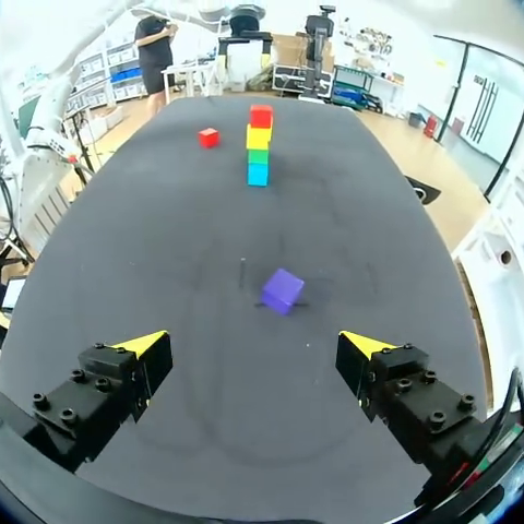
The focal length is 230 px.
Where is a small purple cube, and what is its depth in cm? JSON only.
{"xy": [281, 292], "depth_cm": 21.1}
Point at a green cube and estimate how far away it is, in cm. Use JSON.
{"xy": [257, 155], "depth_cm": 32.3}
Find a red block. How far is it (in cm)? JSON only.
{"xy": [210, 135], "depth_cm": 41.9}
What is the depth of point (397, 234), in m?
0.308
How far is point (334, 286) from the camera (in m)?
0.251
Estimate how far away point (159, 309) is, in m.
0.223
